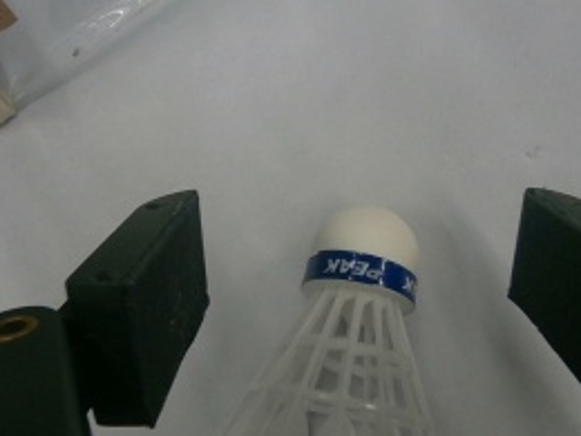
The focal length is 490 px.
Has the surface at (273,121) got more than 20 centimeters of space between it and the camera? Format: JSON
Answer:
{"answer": false}
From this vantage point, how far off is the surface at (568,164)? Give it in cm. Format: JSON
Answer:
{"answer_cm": 12.2}
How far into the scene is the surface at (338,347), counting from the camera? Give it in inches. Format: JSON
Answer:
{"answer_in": 3.2}
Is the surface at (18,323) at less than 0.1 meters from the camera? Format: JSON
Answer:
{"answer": true}
